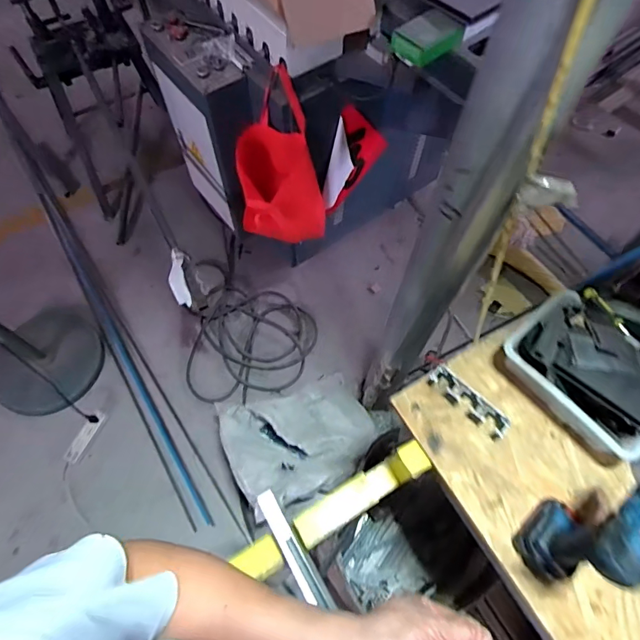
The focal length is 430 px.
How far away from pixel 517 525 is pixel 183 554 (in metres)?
0.47

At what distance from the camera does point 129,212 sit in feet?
6.69

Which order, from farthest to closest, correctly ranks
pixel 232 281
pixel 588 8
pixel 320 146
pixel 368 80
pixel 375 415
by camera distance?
pixel 232 281, pixel 375 415, pixel 320 146, pixel 368 80, pixel 588 8

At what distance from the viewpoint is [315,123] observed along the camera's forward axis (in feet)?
4.00

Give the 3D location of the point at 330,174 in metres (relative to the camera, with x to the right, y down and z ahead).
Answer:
(0.033, -0.463, 1.382)

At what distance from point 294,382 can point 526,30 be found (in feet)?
4.63

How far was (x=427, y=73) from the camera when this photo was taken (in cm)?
107.1

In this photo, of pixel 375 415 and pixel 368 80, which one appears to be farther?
pixel 375 415

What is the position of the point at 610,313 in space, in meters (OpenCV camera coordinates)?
(0.461, -0.011, 0.690)

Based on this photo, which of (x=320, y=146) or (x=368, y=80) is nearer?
(x=368, y=80)

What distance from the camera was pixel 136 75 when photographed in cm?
206.8

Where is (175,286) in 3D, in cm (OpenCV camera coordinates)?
(-40.8, -9.4, 122.5)

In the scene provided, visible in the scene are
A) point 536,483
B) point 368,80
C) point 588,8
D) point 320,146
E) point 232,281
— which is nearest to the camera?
point 588,8

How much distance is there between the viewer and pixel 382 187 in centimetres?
177.9

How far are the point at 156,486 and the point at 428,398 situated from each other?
128.5 centimetres

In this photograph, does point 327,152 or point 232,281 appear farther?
point 232,281

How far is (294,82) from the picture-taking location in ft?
3.47

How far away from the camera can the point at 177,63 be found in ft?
3.75

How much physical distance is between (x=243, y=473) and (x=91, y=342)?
2.900 ft

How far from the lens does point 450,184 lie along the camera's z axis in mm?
607

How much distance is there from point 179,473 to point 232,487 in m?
0.25

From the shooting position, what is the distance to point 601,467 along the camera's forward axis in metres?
0.67

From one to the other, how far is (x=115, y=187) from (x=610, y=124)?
2474 mm
